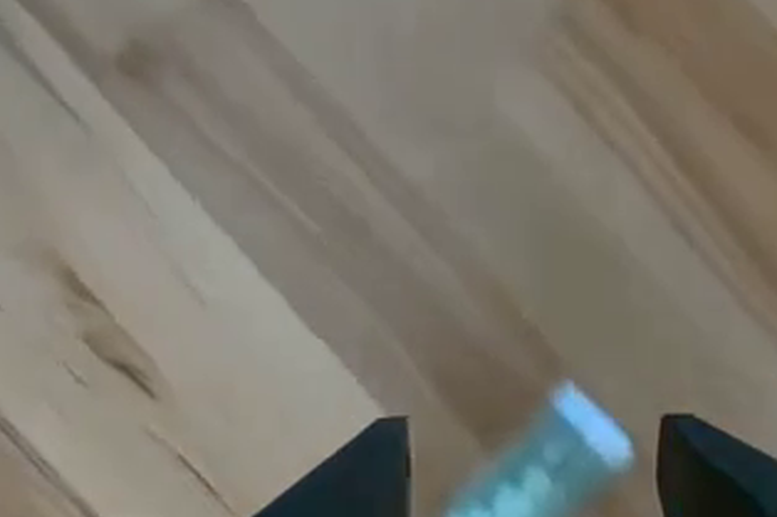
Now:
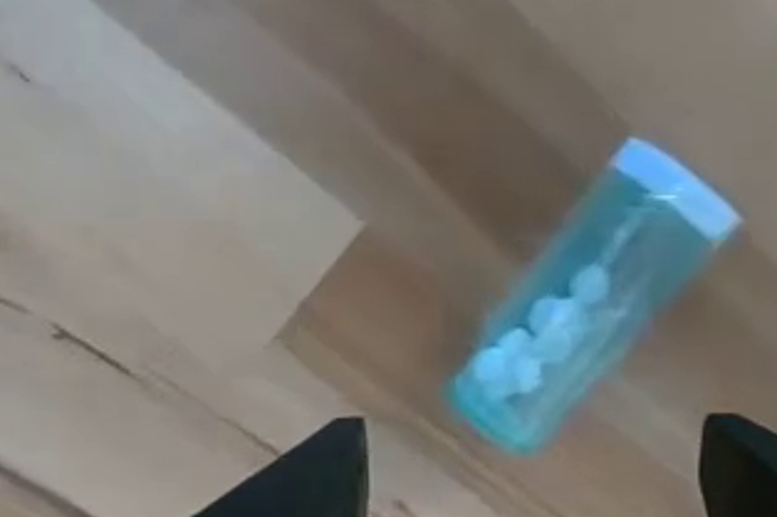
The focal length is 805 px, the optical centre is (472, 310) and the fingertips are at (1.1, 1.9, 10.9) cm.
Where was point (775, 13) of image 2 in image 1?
[677, 311]
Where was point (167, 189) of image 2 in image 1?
[267, 375]
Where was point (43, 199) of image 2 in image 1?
[192, 372]
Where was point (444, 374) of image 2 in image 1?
out of view
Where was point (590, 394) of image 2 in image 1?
out of view
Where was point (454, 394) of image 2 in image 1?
out of view
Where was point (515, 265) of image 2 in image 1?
[485, 458]
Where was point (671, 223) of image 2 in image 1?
[593, 448]
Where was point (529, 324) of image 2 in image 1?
[491, 504]
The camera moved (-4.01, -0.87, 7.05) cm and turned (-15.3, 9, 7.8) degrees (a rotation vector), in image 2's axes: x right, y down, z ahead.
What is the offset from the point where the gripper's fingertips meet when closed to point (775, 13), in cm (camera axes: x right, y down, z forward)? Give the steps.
Match in image 1: (677, 311)
Lens distortion: small
Without the rotation = (677, 311) rotated by (15.3, -9, -7.8) degrees = (535, 74)
Parallax in x = 535 − 775 = -240 px
Pixels from centre = 535 − 472 = 63 px
Depth = (focal length × move right − pixels from centre × move ahead) ÷ parallax = (805 × (-4.01) − 63 × 7.05) ÷ (-240) = (-3228.05 − 444.15) ÷ (-240) = -3672.2 ÷ (-240) = 15.3 cm
Right of the camera = (x − centre x) × depth ÷ focal length = (775 − 472) × 15.3 ÷ 805 = 5.8 cm
Down from the camera = (y − centre y) × depth ÷ focal length = (13 − 310) × 15.3 ÷ 805 = -5.6 cm
Offset = (right, down, depth) − fingertips = (5.8, -5.6, 15.3) − (1.1, 1.9, 10.9) = (4.7, -7.5, 4.4) cm
Is that point where the fingertips would close? no
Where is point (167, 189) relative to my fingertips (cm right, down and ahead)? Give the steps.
Match in image 1: (267, 375)
Lens distortion: small
Without the rotation = (267, 375) rotated by (15.3, -9, -7.8) degrees = (119, 194)
Parallax in x = 119 − 167 = -48 px
Pixels from centre = 119 − 472 = -353 px
Depth = (focal length × move right − pixels from centre × move ahead) ÷ parallax = (805 × (-4.01) − (-353) × 7.05) ÷ (-48) = (-3228.05 − (-2488.65)) ÷ (-48) = -739.4 ÷ (-48) = 15.4 cm
Right of the camera = (x − centre x) × depth ÷ focal length = (167 − 472) × 15.4 ÷ 805 = -5.8 cm
Down from the camera = (y − centre y) × depth ÷ focal length = (189 − 310) × 15.4 ÷ 805 = -2.3 cm
Offset = (right, down, depth) − fingertips = (-5.8, -2.3, 15.4) − (1.1, 1.9, 10.9) = (-6.9, -4.2, 4.5) cm
Is that point where the fingertips would close? no
